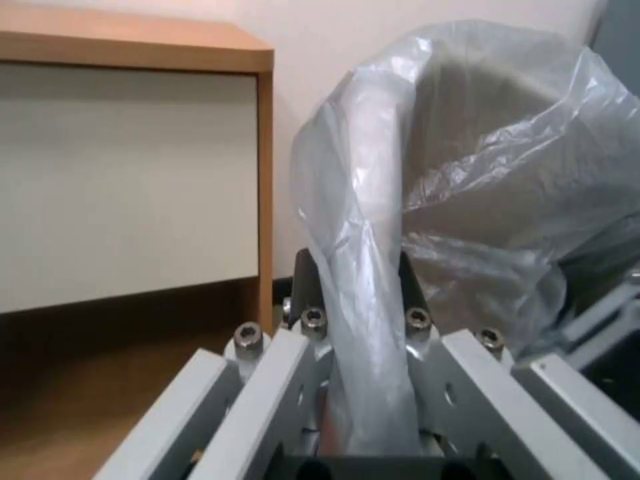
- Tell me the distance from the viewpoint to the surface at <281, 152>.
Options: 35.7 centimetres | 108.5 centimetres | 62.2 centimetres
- 62.2 centimetres
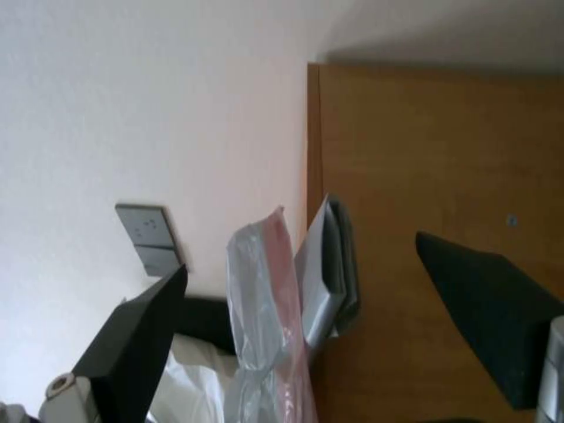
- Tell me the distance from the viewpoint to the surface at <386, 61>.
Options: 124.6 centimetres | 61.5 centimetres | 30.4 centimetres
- 30.4 centimetres
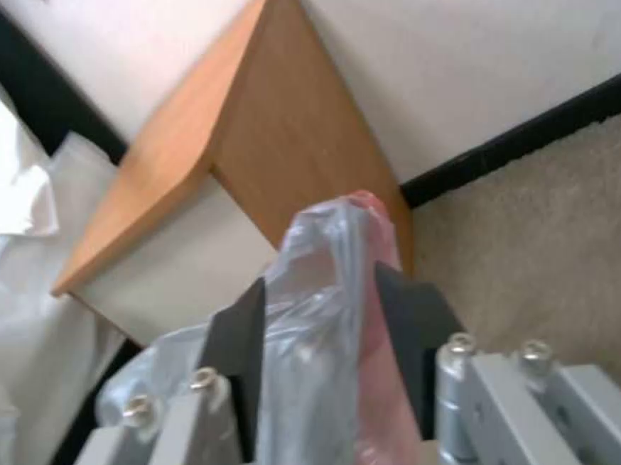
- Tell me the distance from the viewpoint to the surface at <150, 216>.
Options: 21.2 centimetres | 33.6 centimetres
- 33.6 centimetres
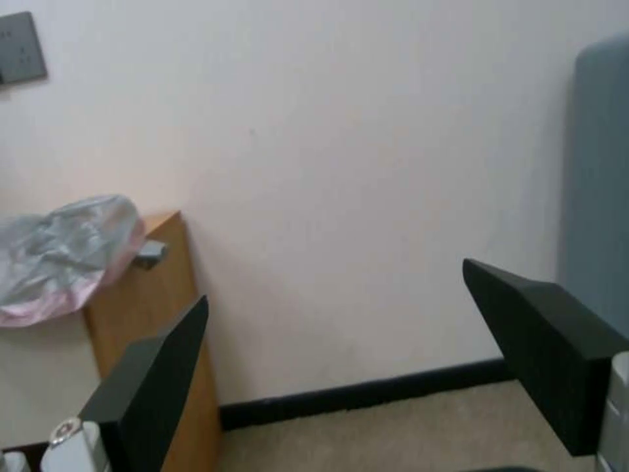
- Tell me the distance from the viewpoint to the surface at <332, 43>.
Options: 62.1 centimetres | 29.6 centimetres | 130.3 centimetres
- 62.1 centimetres
